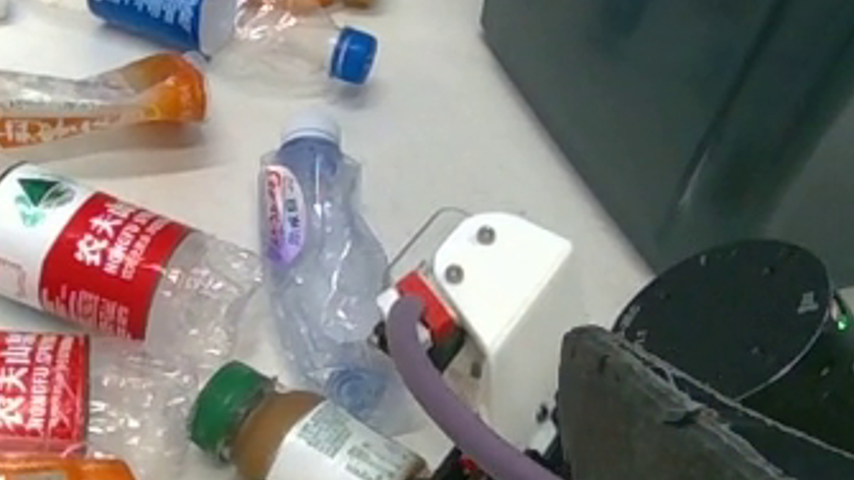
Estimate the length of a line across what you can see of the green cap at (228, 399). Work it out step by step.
Physical size ≈ 3.9 cm
Edges: (197, 446), (250, 367)
Apparent size = √((250 − 197)² + (446 − 367)²) = 95 px
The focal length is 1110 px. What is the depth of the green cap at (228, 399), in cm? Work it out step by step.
Distance = focal length × physical size ÷ apparent size = 1110 × 3.9 ÷ 95 = 45.6 cm
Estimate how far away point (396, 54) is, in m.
0.699
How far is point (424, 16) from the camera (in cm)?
73.1
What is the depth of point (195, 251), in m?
0.490
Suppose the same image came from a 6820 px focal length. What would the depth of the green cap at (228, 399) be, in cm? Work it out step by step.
Distance = focal length × physical size ÷ apparent size = 6820 × 3.9 ÷ 95 = 280.0 cm
